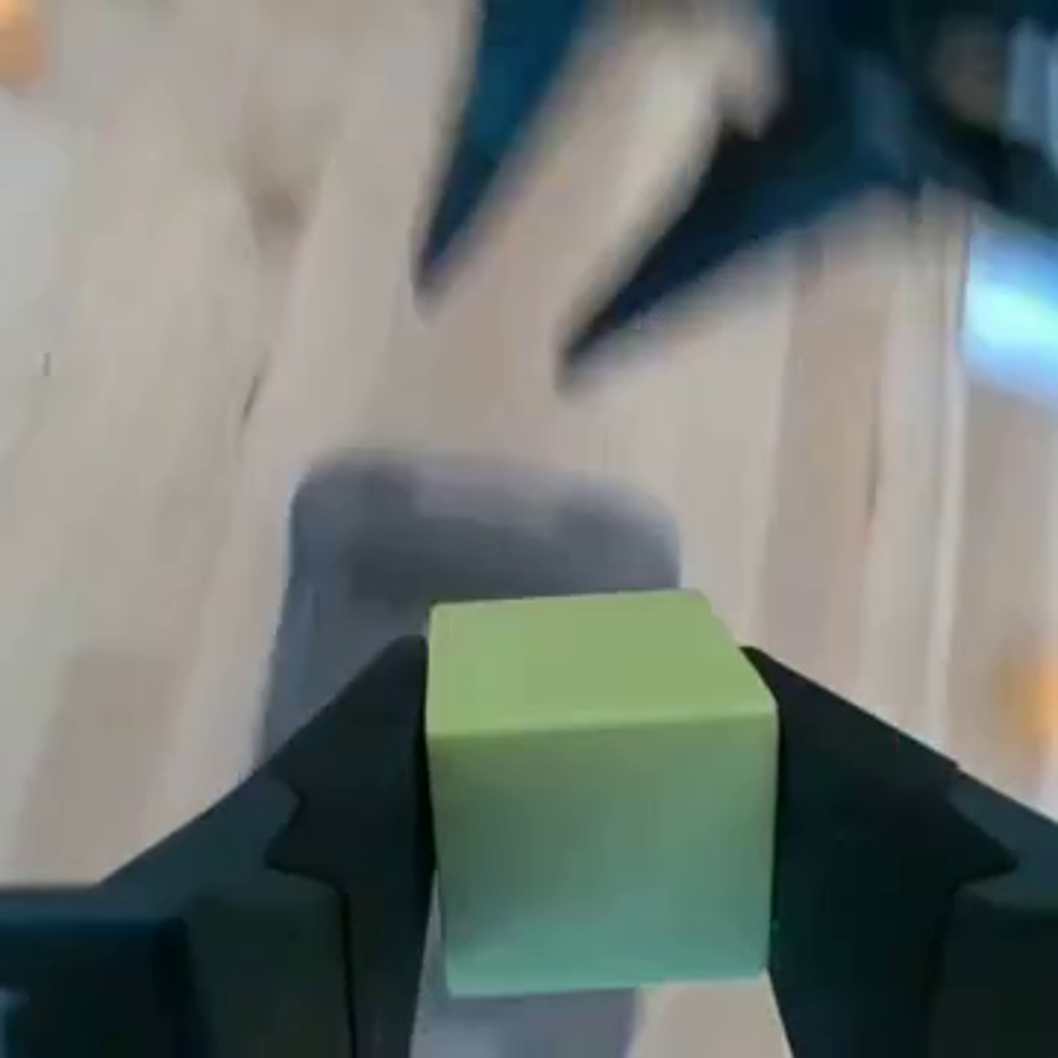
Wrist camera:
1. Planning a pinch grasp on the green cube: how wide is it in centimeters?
about 2.9cm
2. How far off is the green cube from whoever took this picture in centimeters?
about 8.0cm
